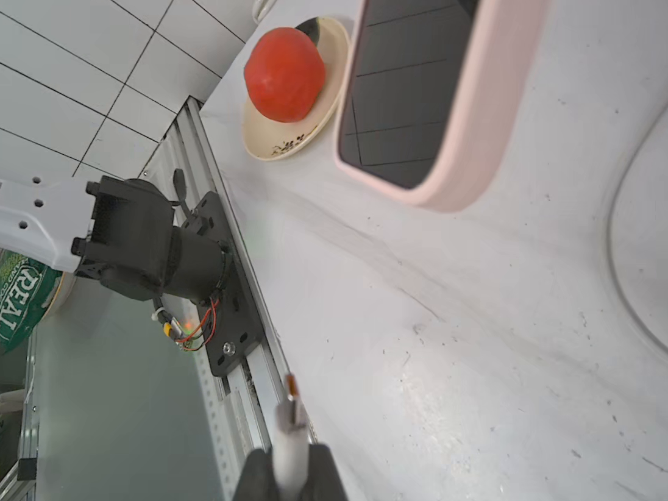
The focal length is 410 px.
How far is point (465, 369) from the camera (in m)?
0.244
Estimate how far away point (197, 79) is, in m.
0.618
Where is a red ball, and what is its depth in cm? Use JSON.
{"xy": [286, 68], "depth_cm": 38.1}
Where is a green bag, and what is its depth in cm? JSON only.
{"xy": [22, 286], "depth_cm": 68.6}
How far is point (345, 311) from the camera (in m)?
0.317
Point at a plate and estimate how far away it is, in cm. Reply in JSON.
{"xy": [274, 139], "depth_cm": 44.0}
